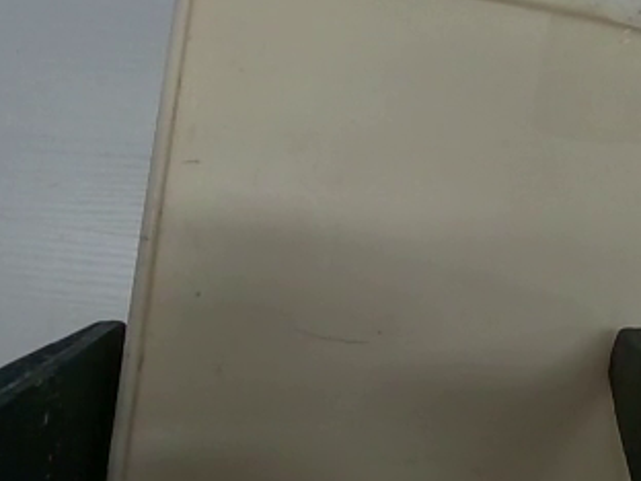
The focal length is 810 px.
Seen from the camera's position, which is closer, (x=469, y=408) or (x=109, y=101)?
(x=469, y=408)

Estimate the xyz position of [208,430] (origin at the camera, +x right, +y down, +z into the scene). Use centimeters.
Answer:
(-1.9, 3.3, 14.0)

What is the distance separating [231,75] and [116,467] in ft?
0.230

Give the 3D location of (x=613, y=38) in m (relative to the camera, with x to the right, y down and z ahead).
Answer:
(0.057, -0.039, 0.151)

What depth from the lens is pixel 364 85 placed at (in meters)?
0.146

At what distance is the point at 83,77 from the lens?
0.372 metres

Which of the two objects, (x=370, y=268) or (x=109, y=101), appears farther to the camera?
(x=109, y=101)

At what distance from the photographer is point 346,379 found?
14.2cm

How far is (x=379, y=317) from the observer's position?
14.3 centimetres

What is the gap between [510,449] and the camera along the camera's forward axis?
0.145 m

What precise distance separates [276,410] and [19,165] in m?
0.265

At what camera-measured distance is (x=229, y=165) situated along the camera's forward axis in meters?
0.143

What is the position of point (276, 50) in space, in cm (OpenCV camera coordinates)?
(-0.8, -3.4, 14.5)

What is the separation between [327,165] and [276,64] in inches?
0.79

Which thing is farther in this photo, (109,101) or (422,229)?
(109,101)

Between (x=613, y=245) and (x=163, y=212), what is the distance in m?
0.083

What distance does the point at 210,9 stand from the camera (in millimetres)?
144

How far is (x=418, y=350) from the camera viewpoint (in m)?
0.144

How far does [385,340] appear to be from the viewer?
143 millimetres

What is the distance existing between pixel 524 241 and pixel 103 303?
0.846 feet

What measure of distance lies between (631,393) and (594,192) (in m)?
0.038
